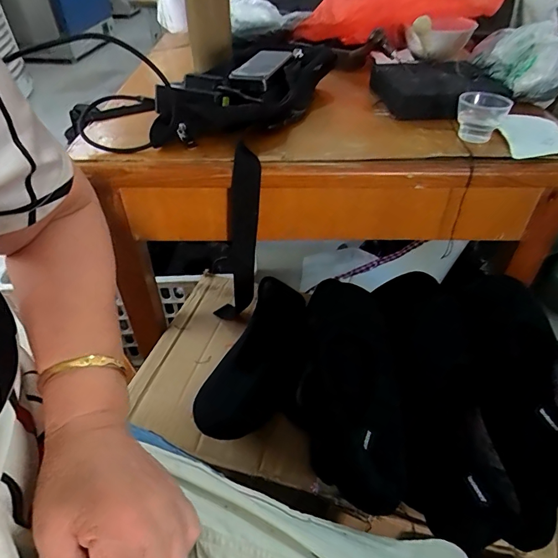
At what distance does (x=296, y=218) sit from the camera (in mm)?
511

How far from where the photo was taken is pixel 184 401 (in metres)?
0.543

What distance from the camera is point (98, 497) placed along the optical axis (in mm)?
236

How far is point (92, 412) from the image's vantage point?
27.4 cm

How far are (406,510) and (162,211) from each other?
45.4 cm

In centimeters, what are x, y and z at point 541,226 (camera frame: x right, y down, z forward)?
(33.5, -6.7, 52.2)

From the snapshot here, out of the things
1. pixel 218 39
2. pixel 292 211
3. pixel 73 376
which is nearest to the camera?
pixel 73 376

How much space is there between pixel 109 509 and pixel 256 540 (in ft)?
0.375

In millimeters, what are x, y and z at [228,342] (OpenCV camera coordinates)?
(-76, 97, 621)

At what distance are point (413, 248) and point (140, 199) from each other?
0.698m

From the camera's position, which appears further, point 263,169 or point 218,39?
point 218,39

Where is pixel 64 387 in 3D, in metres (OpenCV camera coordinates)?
(-0.146, 0.074, 0.279)

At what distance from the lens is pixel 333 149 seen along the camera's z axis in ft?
1.525

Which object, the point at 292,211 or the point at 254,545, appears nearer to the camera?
the point at 254,545

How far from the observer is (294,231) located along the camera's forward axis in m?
0.535

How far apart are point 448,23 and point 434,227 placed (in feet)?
1.555

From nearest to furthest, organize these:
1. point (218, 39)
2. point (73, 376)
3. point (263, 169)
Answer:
point (73, 376), point (263, 169), point (218, 39)

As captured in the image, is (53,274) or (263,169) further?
(263,169)

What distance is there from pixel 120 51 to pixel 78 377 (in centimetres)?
254.2

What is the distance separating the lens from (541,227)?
1.717 feet

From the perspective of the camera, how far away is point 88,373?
287mm

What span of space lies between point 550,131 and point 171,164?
18.27 inches

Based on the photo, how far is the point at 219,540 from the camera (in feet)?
0.941
